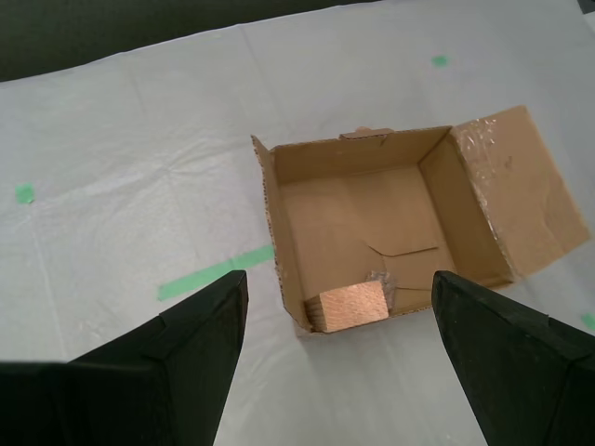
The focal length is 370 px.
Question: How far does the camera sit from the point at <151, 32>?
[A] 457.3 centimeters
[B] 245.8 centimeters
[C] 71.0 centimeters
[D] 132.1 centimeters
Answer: [C]

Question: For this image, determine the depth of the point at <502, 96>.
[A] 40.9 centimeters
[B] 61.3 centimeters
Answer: [B]

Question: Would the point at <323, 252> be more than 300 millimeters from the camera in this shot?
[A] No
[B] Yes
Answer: [B]

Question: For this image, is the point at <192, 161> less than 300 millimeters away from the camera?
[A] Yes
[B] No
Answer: [B]

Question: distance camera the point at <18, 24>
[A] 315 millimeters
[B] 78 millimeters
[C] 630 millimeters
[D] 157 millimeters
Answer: [C]

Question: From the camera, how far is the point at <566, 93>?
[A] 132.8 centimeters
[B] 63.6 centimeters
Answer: [B]

